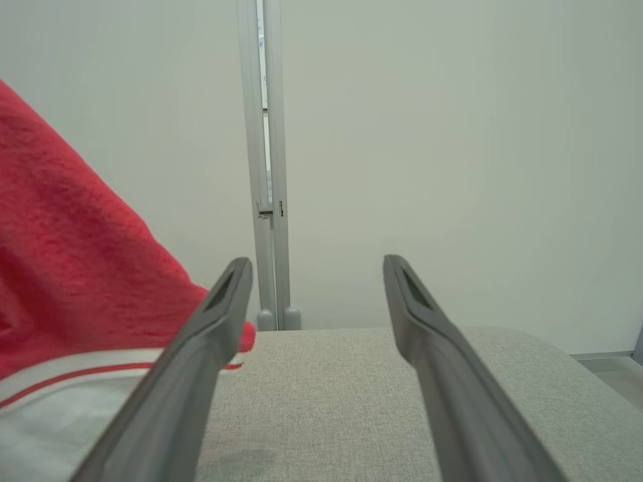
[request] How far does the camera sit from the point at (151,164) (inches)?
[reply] Looks like 26.7 in.
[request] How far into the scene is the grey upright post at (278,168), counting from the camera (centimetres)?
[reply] Maybe 71.1 cm.
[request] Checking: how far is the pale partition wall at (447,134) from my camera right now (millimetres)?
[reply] Approximately 718 mm.
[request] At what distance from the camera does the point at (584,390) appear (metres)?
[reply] About 0.373 m.
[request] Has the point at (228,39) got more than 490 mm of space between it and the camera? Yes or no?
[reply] yes
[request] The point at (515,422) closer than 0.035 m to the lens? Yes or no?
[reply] no
